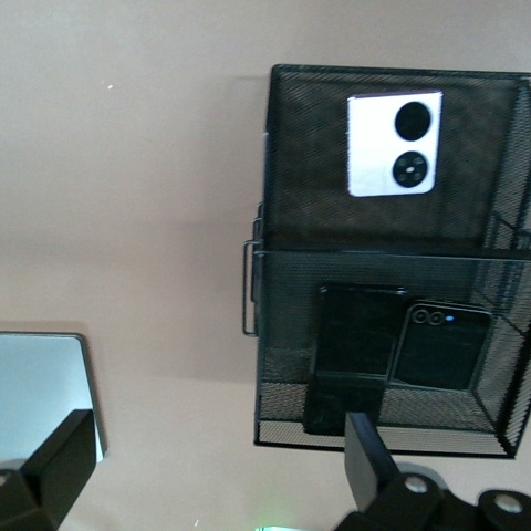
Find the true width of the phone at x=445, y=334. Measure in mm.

73

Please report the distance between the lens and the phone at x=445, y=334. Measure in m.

0.364

